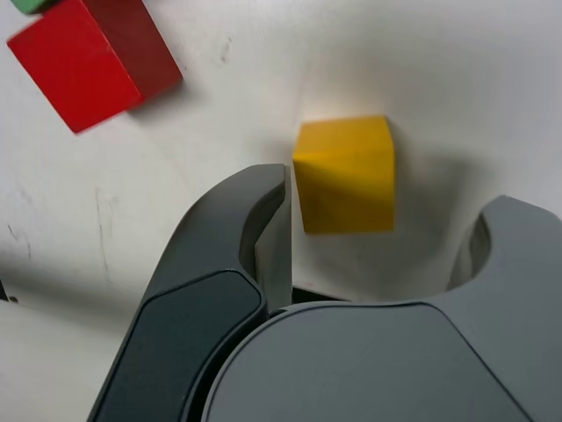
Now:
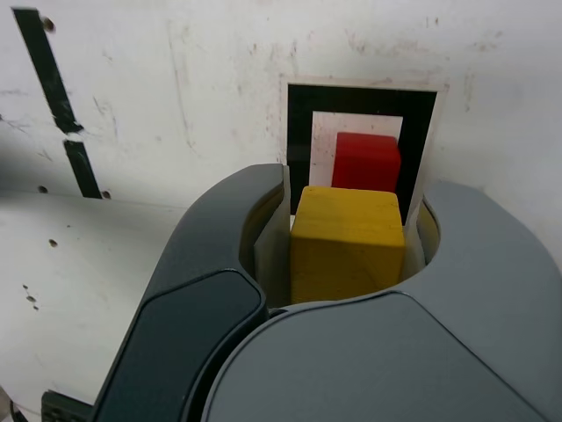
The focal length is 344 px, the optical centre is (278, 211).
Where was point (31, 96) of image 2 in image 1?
out of view
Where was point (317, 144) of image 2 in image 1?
hidden
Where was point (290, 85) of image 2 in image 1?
hidden
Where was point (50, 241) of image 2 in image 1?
out of view
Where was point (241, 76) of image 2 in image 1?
hidden
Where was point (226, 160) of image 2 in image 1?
hidden
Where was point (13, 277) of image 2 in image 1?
out of view
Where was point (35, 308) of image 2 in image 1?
out of view
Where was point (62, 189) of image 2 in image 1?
out of view
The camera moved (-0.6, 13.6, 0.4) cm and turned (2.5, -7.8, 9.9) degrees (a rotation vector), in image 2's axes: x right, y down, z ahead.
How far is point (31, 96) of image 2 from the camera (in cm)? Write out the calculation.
Same point in image 1: out of view, so can't triangulate
Depth ≈ 26.4 cm
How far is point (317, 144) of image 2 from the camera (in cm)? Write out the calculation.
Same point in image 1: hidden, so can't triangulate
Depth ≈ 24.9 cm
